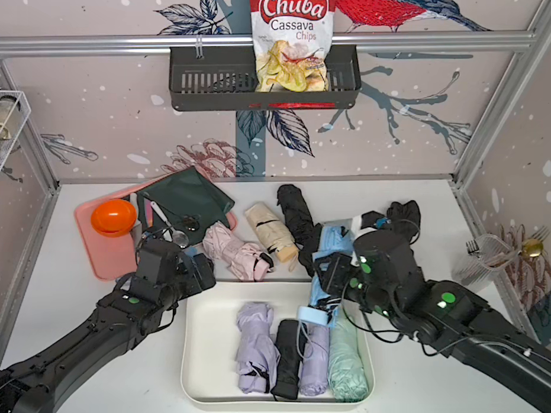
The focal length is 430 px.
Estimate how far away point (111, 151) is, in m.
1.208
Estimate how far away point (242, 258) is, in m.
0.998
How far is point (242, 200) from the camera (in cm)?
117.1
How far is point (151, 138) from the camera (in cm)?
118.5
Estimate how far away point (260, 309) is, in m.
0.914
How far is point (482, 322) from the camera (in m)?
0.507
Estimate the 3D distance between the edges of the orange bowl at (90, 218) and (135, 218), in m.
0.108
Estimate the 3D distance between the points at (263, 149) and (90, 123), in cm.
47.4
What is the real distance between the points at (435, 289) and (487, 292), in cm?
54.6
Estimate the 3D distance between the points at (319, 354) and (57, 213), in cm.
77.6
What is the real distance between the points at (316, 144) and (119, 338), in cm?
82.9
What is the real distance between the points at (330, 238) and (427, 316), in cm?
25.0
